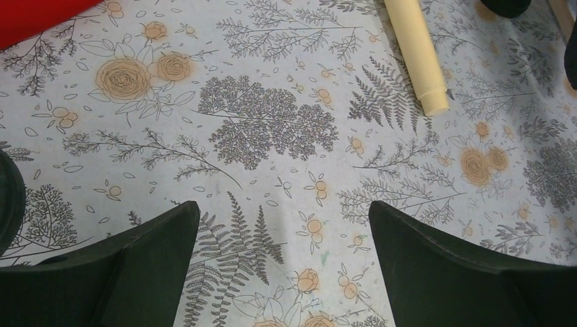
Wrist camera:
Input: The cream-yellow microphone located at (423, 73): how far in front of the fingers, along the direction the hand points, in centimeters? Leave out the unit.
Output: 19.8
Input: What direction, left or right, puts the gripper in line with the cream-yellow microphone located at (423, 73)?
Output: right
